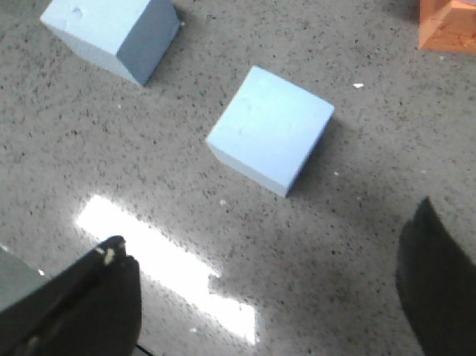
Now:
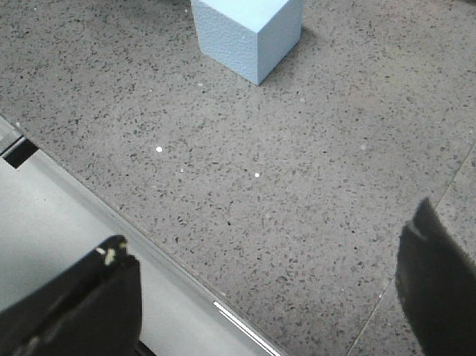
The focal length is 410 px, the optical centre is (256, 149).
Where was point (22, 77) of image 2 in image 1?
[33, 212]
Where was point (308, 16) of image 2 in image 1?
[330, 97]
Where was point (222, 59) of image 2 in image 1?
[243, 172]
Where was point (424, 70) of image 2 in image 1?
[462, 160]
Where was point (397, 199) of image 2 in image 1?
hidden
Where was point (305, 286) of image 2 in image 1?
out of view
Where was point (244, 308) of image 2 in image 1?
out of view
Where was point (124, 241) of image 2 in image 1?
on the gripper
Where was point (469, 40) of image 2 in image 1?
out of view
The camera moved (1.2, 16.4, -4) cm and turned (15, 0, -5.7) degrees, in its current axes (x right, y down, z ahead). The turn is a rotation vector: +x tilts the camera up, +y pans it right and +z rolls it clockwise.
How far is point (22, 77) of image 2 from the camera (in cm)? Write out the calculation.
Match in image 1: (33, 212)
Lens distortion: small
Without the rotation = (33, 212) rotated by (-15, 0, 5.7) degrees = (6, 304)
Disparity in y = 304 − 77 = 227 px
Pixels from centre = 304 − 149 = 155 px
Depth = (focal length × move down − pixels from centre × move ahead) ÷ disparity = (410 × 16.4 − 155 × (-4)) ÷ 227 = (6724 − (-620)) ÷ 227 = 7344 ÷ 227 = 32.4 cm
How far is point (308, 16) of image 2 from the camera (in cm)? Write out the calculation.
Match in image 1: (330, 97)
Lens distortion: small
Without the rotation = (330, 97) rotated by (-15, 0, 5.7) degrees = (330, 212)
Disparity in y = 212 − 16 = 196 px
Pixels from centre = 212 − 149 = 63 px
Depth = (focal length × move down − pixels from centre × move ahead) ÷ disparity = (410 × 16.4 − 63 × (-4)) ÷ 196 = (6724 − (-252)) ÷ 196 = 6976 ÷ 196 = 35.6 cm
